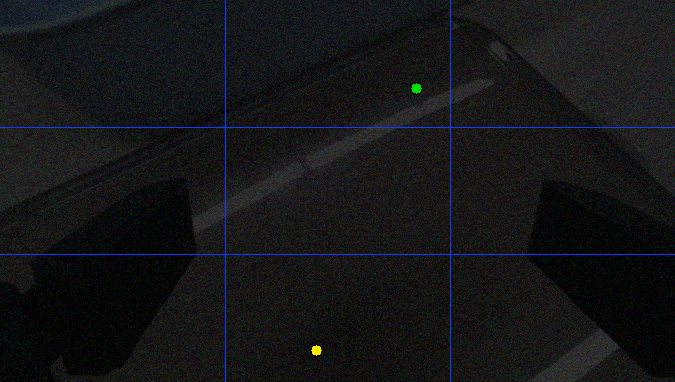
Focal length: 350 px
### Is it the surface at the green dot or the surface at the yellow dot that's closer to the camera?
Between the surface at the green dot and the surface at the yellow dot, the one that comes first in depth is the surface at the yellow dot.

